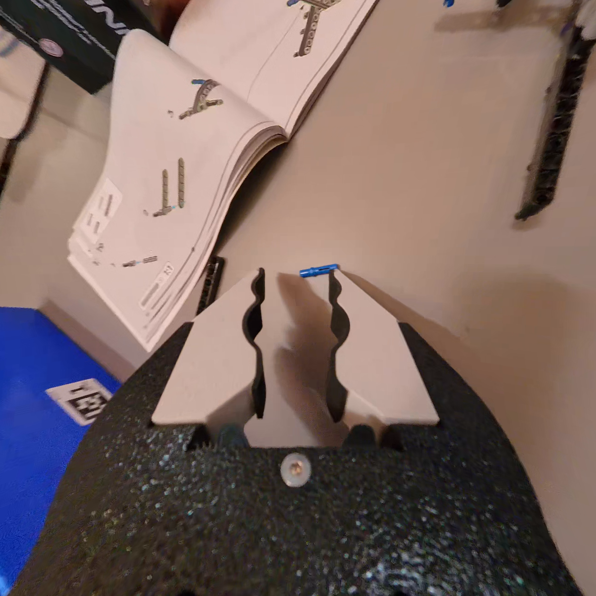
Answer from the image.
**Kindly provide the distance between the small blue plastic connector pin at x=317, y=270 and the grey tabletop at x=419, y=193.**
7.2 cm

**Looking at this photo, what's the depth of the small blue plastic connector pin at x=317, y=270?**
15.5 cm

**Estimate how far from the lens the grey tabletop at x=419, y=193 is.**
14.1 cm

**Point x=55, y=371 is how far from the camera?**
18.3 cm

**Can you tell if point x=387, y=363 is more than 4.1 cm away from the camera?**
Yep

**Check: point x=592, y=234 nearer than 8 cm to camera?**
Nope

